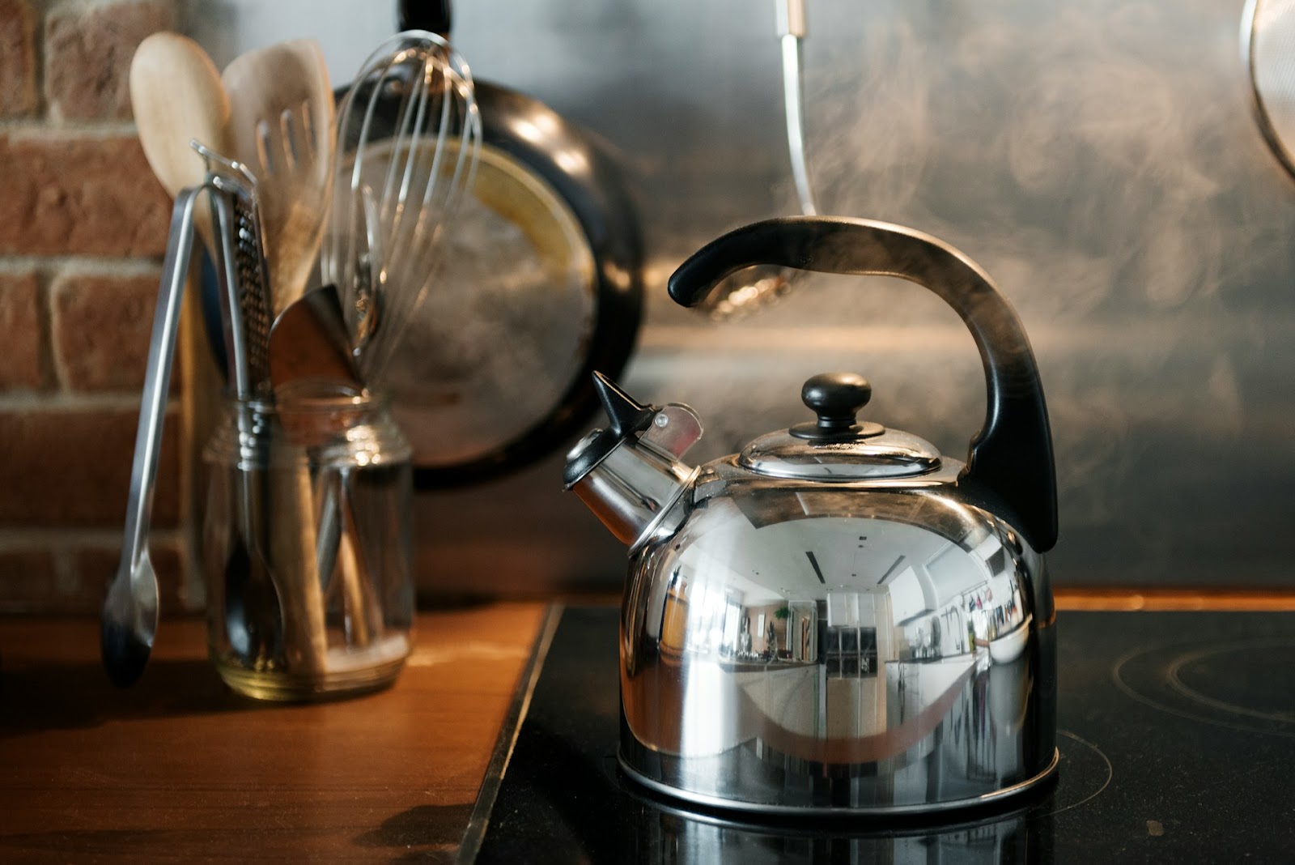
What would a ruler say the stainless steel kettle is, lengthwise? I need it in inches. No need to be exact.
Approximately 10 inches

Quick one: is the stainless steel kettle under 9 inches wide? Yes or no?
Yes

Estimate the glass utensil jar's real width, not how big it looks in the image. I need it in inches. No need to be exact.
Approximately 4 inches

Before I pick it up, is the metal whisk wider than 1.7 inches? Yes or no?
Yes

